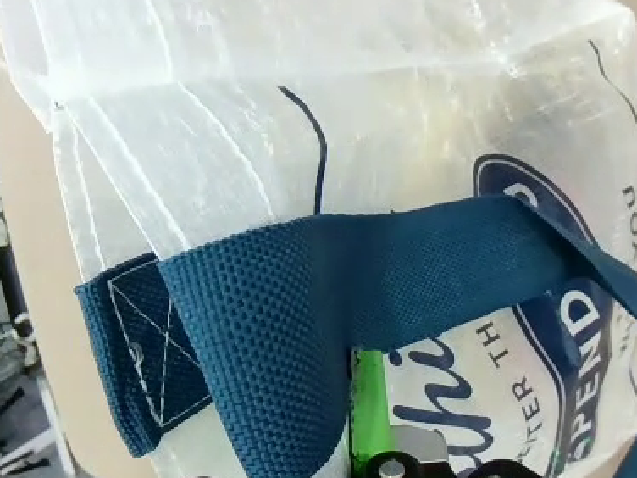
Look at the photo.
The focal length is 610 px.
From the lens, the spot at 263,444 is about 94 millimetres away.
In the comparison between the spot at 49,314 and the spot at 275,458, the closer to the camera is the spot at 275,458.
Comparing how far the spot at 19,341 and the spot at 627,39 are from the camera, the farther is the spot at 19,341.
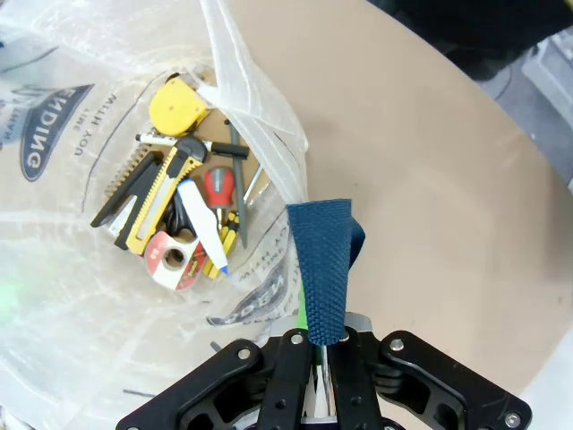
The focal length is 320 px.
From the lens, the spot at 260,47 is about 349 millimetres away.
In the comparison between the spot at 76,72 and the spot at 452,415, the closer to the camera is the spot at 452,415.
Comparing how far the spot at 195,27 and the spot at 553,327 are from the camera, the farther is the spot at 553,327.
